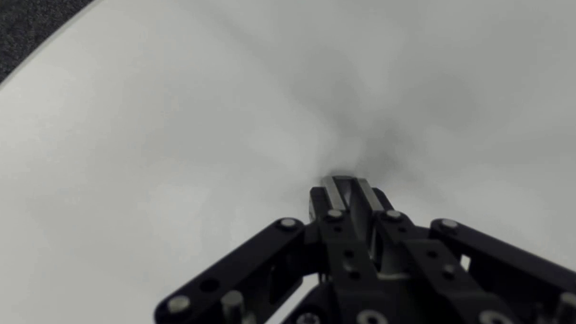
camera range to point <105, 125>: 16 cm.
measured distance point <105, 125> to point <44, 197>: 6 cm.
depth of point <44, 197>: 18 cm.
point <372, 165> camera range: 17 cm.
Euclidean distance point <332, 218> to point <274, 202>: 6 cm.
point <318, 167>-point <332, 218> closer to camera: Point <332, 218>.
